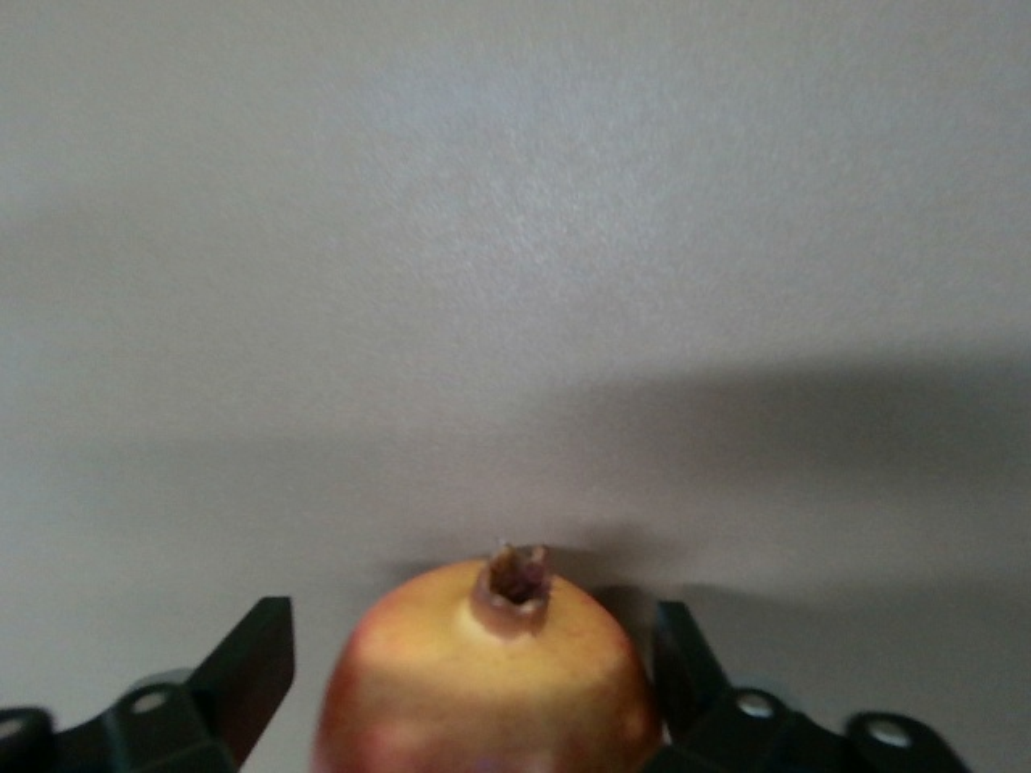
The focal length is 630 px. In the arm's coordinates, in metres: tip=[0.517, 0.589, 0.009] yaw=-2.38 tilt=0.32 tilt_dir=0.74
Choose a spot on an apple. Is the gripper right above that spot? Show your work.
Apple: pixel (492, 685)
Going straight down, the gripper lands at: (478, 615)
Error right in the image ≈ 0.019 m
Error up in the image ≈ 0.008 m (measured in the arm's xy plane; from this camera angle, the point appears below the landing spot)
Image right, in the arm's axes = (cos(yaw), sin(yaw)) = (cos(-2.38), sin(-2.38)) = (-0.724, -0.690)
Image up, in the arm's axes = (-sin(yaw), cos(yaw)) = (0.690, -0.724)
Move = error right × image right + error up × image up = 0.019 × (-0.724, -0.690) + 0.008 × (0.690, -0.724) = (-0.008, -0.019) m
Goal = tip + move = (0.517, 0.589) + (-0.008, -0.019) = (0.509, 0.570) m
Length of the move = √((-0.008)² + (-0.019)²) = 0.021 m
Lined up (within 0.02 m)? 0.021 ≥ 0.02, so no
